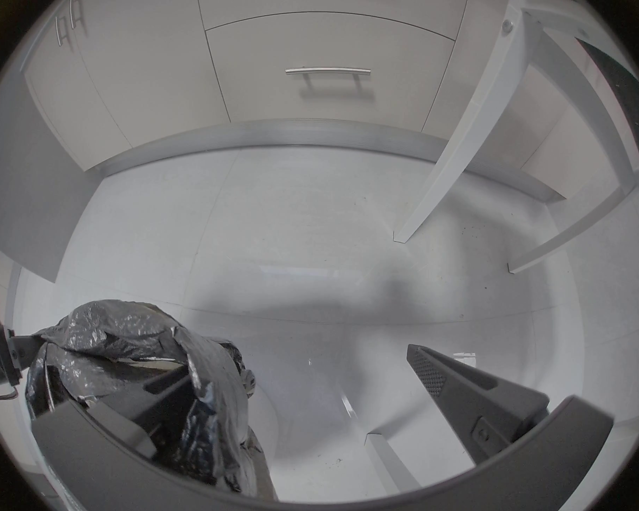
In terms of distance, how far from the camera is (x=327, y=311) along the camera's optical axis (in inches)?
11.47

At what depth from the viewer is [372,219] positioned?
0.371 m

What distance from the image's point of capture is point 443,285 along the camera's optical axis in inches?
12.27

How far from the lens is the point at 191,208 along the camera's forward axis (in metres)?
0.379

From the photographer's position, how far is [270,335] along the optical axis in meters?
0.272

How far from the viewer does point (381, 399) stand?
0.230 m

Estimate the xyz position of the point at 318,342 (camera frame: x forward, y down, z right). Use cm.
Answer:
(26.9, 13.8, -0.1)

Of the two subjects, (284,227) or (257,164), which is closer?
(284,227)

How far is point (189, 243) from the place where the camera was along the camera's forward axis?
13.34 inches

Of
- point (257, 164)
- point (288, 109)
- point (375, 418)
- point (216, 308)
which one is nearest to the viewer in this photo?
point (375, 418)

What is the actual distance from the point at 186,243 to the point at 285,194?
0.247m

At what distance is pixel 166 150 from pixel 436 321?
87.4 cm

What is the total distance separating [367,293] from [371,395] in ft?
0.554

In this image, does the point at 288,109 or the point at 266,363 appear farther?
the point at 288,109

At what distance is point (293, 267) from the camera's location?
32.2 cm

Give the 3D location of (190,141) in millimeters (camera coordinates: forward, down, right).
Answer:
(423, -346, -390)

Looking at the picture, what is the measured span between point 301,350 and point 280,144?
526 millimetres

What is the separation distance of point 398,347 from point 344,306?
0.115m

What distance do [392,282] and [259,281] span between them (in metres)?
0.237

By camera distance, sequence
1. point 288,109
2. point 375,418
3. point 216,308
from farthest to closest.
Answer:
point 288,109
point 216,308
point 375,418

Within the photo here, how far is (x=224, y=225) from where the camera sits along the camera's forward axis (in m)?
0.358

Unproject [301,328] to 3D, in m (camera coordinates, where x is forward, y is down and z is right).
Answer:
(0.278, 0.117, -0.029)

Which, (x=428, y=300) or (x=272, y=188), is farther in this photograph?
(x=272, y=188)
